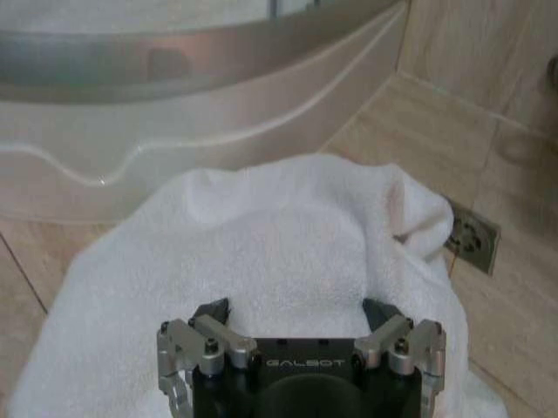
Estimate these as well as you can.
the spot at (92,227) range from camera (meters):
0.405
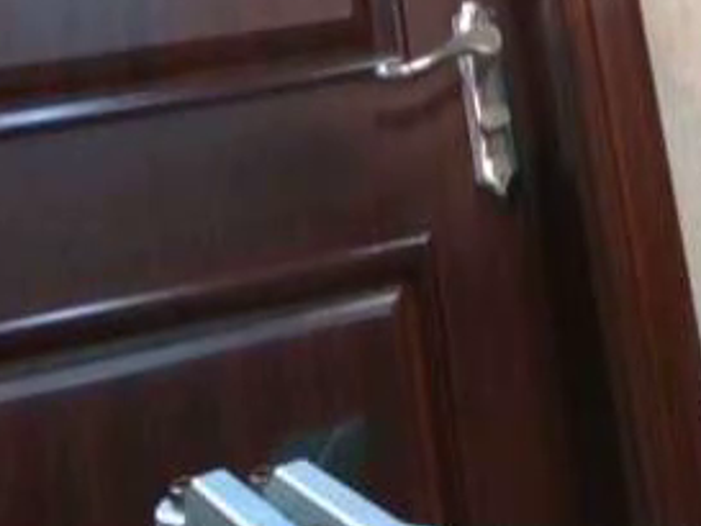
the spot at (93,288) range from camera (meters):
0.758
